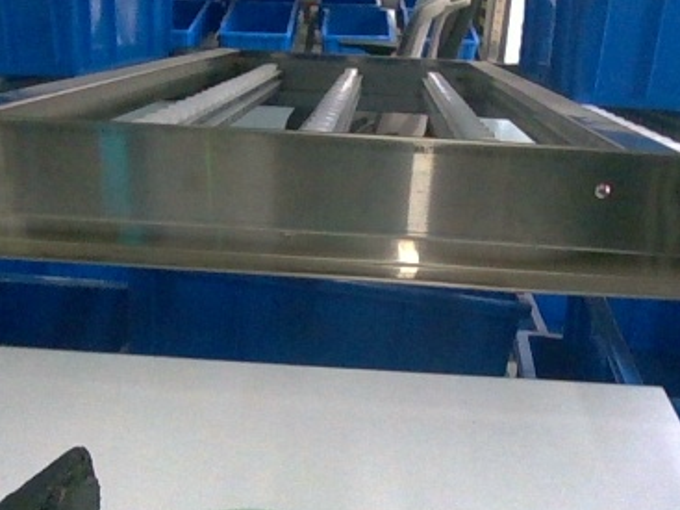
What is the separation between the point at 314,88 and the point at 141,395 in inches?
36.18

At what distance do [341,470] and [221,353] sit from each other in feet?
1.424

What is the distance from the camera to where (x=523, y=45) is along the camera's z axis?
49.18 inches

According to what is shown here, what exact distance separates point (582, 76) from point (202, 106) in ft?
1.564

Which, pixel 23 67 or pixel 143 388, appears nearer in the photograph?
pixel 143 388

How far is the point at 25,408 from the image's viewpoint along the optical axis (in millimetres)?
509

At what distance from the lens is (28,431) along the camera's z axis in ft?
1.605

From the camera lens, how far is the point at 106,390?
0.532 meters

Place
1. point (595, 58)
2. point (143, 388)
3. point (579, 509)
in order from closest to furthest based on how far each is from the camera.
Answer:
point (579, 509) < point (143, 388) < point (595, 58)

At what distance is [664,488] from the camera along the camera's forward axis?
0.457 meters

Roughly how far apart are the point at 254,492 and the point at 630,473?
241mm

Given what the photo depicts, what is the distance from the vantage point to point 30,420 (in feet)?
1.638

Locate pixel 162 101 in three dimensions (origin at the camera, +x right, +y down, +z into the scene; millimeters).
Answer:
(-221, -190, 938)

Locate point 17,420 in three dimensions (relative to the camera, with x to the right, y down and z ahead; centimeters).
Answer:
(-22.0, 11.3, 49.9)

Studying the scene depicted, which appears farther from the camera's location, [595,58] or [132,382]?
[595,58]

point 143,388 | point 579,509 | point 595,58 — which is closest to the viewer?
point 579,509

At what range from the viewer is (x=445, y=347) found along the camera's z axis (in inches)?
33.75

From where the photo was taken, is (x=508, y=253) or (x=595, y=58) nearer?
(x=508, y=253)

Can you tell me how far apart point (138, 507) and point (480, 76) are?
0.865 meters

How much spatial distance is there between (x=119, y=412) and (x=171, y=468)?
73mm

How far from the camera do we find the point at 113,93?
0.810 metres

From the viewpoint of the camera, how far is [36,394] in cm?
52.5

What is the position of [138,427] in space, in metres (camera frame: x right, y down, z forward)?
(-0.137, 0.117, 0.496)
